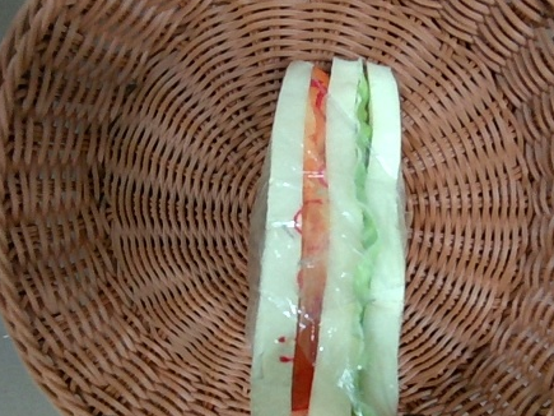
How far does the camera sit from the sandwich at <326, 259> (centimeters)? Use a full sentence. The sandwich at <326, 259> has a depth from the camera of 16.1 centimeters.
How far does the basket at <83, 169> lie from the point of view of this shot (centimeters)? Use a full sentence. From the lens, the basket at <83, 169> is about 26.3 centimeters away.
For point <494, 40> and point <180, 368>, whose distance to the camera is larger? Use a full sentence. Of the pair point <494, 40> and point <180, 368>, the one farther out is point <180, 368>.
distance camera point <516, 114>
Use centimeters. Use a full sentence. The depth at point <516, 114> is 22.2 centimeters.
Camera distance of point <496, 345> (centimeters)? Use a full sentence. Along the camera's viewing axis, point <496, 345> is 23.4 centimeters out.
